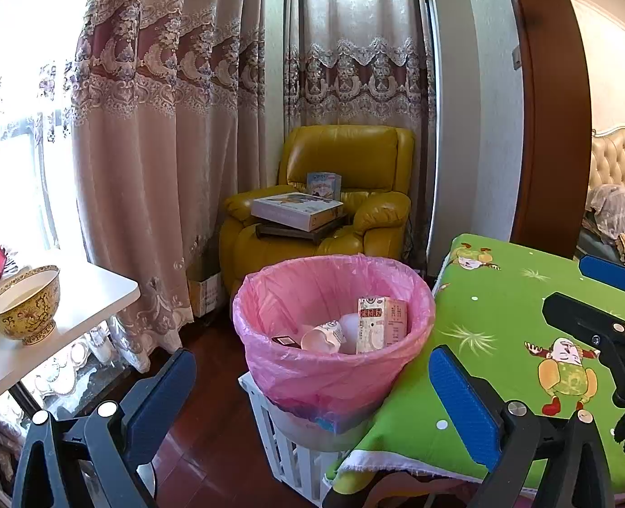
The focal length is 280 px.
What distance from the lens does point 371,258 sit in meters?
0.413

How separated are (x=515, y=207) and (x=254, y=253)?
3.497 ft

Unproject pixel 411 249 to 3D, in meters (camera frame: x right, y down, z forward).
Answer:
(0.703, -0.040, 1.910)

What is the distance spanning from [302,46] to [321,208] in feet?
4.626

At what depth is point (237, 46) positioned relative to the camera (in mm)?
1186

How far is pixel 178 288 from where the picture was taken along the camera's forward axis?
1161 millimetres

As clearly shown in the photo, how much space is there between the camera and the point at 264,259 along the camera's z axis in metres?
1.188

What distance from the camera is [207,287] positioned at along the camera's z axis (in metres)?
1.295

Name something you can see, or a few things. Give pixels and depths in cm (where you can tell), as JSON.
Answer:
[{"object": "white side table", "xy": [89, 301], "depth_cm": 34.4}, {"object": "green-clothed table", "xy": [506, 336], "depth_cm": 28.3}, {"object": "crumpled paper cup", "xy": [323, 338], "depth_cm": 36.1}, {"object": "patterned bowl", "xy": [25, 306]}, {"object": "yellow armchair", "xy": [334, 209], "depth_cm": 130.7}, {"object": "pink bag", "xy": [334, 372], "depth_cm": 22.9}]

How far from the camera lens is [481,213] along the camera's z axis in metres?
1.333

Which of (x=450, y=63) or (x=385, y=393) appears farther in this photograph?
(x=450, y=63)

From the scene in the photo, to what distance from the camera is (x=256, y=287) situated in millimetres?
367

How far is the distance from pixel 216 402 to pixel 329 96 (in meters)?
1.993

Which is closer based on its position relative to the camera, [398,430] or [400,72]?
[398,430]

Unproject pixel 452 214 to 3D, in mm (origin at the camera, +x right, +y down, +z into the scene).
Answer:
(868, -257, 1576)

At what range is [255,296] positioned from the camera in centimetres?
36.0

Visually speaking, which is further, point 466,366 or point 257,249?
point 257,249

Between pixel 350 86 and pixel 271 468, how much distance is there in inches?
85.31
